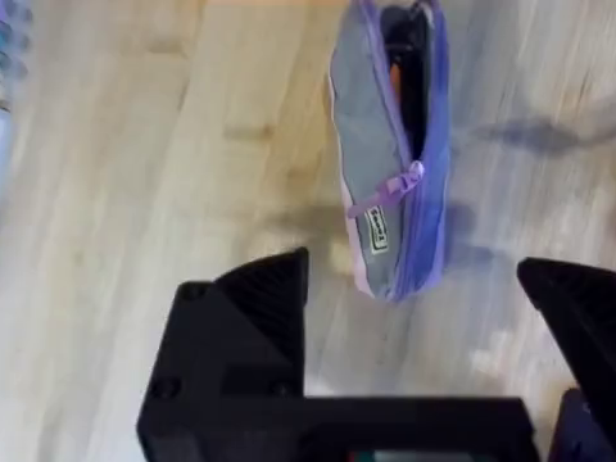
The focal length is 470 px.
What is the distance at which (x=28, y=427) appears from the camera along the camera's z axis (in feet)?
1.40

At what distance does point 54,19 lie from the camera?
445 millimetres

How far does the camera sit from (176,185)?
424mm

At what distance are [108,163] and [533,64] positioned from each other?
1.264 ft

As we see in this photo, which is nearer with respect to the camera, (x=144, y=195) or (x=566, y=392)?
(x=566, y=392)

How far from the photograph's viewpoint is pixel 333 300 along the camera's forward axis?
0.40 meters

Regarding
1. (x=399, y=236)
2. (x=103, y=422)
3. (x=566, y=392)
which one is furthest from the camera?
(x=103, y=422)

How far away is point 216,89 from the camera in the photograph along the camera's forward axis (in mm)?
425

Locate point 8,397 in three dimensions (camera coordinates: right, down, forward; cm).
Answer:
(-27.6, 15.3, 43.0)

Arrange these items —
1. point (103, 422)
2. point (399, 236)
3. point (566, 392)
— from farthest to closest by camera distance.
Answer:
point (103, 422) > point (566, 392) > point (399, 236)

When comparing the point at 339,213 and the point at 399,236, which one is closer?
the point at 399,236

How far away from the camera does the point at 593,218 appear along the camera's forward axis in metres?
0.39

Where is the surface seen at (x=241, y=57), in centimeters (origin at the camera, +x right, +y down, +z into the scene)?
(-6.0, -15.7, 42.4)

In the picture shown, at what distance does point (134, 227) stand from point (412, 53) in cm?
28.2

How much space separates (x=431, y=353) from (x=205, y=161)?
259 mm

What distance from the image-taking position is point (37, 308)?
0.43m

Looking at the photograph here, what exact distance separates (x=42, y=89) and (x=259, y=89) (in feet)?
0.68

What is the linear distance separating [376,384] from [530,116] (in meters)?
0.26

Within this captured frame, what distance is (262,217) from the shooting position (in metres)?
0.41

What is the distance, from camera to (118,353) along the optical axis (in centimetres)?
42.1

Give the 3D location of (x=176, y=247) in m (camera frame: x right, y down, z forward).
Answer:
(-0.118, 0.014, 0.421)

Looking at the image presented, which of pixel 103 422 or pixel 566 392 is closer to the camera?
pixel 566 392

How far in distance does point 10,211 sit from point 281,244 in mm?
259
